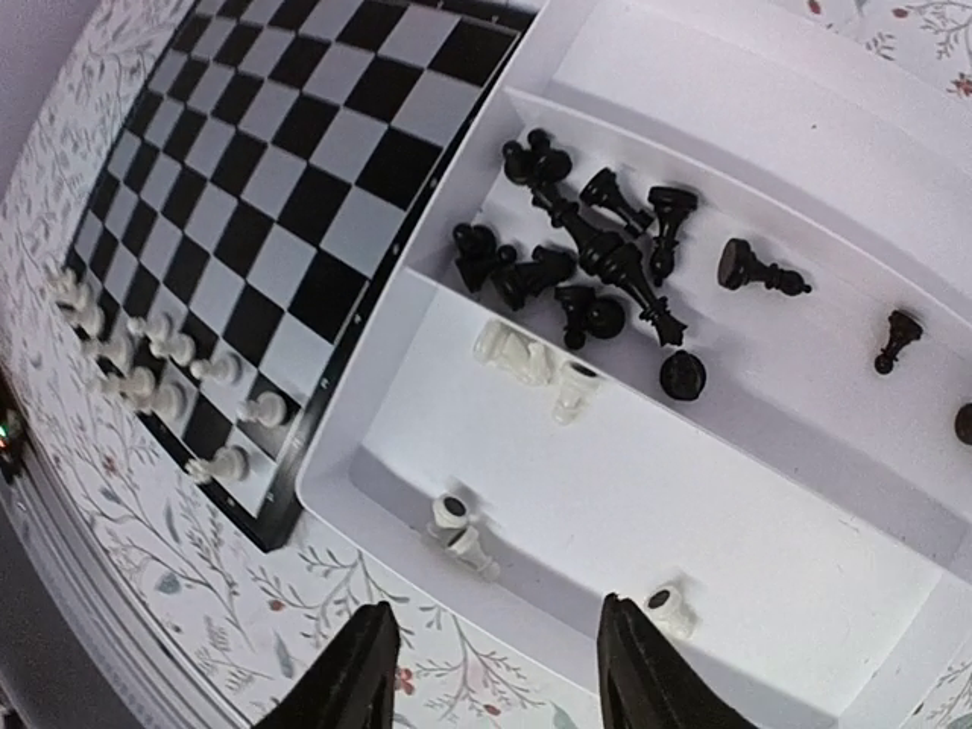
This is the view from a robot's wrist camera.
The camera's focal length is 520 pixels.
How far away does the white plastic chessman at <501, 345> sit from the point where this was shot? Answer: 19.8 cm.
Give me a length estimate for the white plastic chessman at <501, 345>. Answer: 3.2 cm.
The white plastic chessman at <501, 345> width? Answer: 1.5 cm.
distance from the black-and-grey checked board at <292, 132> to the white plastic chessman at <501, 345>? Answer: 15.1 cm.
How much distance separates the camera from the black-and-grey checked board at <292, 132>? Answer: 22.8 cm.
